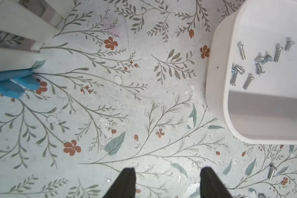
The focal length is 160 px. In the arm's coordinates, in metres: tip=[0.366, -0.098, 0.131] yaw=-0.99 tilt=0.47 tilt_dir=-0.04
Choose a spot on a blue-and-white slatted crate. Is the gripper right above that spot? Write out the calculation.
Blue-and-white slatted crate: at (11, 13)
Going straight down, the gripper lands at: (143, 115)
Offset right in the picture ≈ -0.090 m
Offset up in the picture ≈ 0.090 m
Picture right, in the arm's axes = (cos(yaw), sin(yaw)) = (cos(-0.99), sin(-0.99)) = (0.549, -0.836)
Picture up, in the arm's axes = (-sin(yaw), cos(yaw)) = (0.836, 0.549)
Move = offset right * picture right + offset up * picture up = -0.090 * (0.549, -0.836) + 0.090 * (0.836, 0.549) = (0.026, 0.125) m
New position = tip + move = (0.366, -0.098) + (0.026, 0.125) = (0.392, 0.027) m
Distance to move = sqrt(0.026^2 + 0.125^2) = 0.128 m
Lined up (within 0.02 m)? 0.128 >= 0.02, so no
